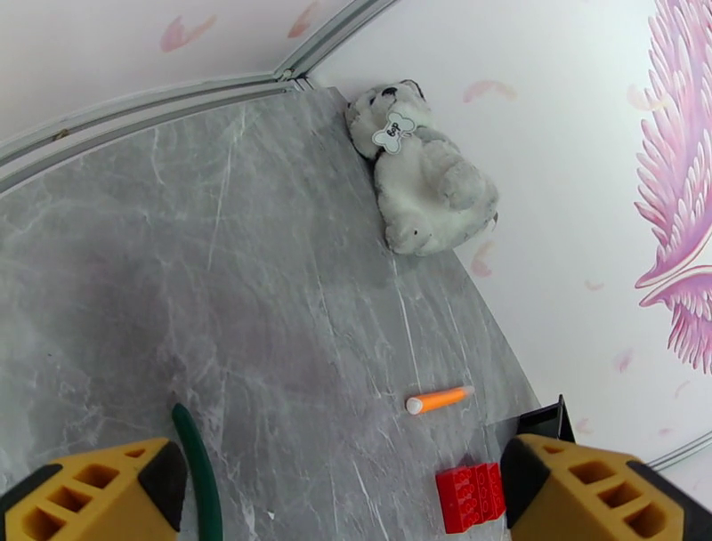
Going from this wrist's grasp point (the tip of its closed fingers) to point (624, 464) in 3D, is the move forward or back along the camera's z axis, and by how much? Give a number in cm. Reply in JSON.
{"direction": "back", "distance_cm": 3.1}

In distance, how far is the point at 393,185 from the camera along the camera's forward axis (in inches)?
16.30

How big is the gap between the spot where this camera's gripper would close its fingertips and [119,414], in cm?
12.1

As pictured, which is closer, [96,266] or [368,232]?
[96,266]

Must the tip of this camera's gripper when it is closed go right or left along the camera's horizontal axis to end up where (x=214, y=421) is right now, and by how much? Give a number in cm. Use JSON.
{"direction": "left", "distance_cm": 7.2}

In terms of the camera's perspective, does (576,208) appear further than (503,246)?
No

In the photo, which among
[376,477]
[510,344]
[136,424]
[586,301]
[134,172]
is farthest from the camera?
[510,344]

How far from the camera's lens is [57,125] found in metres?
0.203

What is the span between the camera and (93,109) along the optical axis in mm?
235

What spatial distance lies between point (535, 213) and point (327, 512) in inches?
19.23

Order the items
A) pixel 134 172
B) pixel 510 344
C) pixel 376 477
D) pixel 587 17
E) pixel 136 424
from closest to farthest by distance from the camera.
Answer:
pixel 136 424 → pixel 134 172 → pixel 376 477 → pixel 587 17 → pixel 510 344

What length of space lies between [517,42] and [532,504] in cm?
53.0

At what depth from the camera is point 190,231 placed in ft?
0.719

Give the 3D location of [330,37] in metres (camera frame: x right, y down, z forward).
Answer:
(-0.021, -0.341, 0.447)

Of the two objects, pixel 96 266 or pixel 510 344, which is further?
pixel 510 344

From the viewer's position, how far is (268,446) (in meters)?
0.199

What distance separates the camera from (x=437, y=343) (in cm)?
40.8

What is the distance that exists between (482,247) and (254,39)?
0.441 meters

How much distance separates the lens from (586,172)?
1.449 feet

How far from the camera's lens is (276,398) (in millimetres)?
218

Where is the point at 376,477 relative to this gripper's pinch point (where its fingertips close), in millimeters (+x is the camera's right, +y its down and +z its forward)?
(21, 100, 160)

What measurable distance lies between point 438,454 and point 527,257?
0.356 metres

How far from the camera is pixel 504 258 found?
55.4cm

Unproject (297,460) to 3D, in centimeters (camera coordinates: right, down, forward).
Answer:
(-2.9, 11.1, 20.9)

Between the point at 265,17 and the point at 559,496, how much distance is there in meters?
0.439

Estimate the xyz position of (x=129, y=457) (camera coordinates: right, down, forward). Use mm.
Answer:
(-54, 45, 74)

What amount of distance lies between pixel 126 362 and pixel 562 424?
0.619 metres
